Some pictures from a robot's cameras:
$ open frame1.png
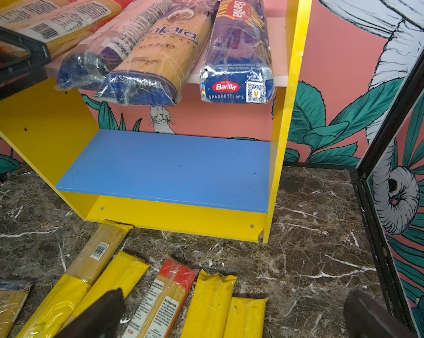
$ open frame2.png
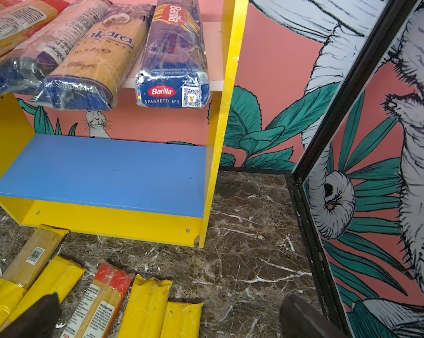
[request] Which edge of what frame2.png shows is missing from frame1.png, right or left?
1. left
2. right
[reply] 2. right
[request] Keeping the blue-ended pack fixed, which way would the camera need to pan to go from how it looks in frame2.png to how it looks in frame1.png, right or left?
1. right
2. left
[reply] 2. left
